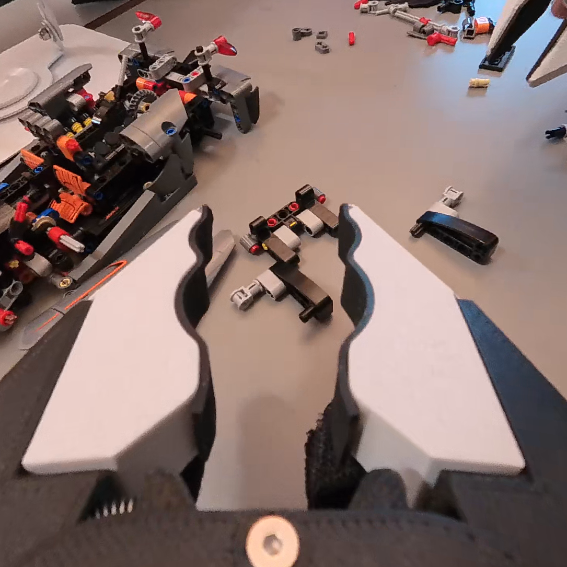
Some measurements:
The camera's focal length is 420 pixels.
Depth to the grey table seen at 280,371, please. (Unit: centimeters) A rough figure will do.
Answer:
19 centimetres.
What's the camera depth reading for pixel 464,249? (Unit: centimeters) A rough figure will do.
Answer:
That's 21 centimetres.
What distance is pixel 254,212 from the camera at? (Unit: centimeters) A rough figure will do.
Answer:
It's roughly 24 centimetres from the lens.
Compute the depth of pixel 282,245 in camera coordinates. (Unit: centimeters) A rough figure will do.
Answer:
Around 22 centimetres.
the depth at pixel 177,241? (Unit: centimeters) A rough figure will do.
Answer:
It's roughly 11 centimetres from the lens.
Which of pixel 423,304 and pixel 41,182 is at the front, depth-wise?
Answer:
Closer: pixel 423,304
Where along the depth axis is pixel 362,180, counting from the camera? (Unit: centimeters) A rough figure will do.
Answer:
About 25 centimetres.
